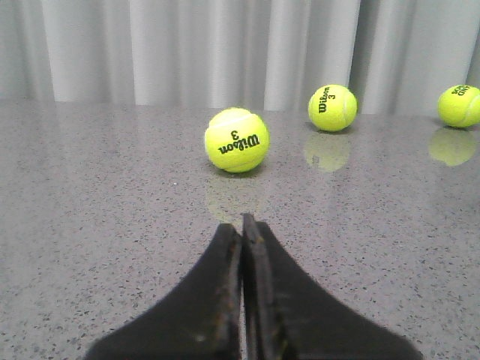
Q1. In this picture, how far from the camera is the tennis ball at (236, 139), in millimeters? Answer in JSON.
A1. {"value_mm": 339}

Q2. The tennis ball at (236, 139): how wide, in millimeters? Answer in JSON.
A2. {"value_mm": 62}

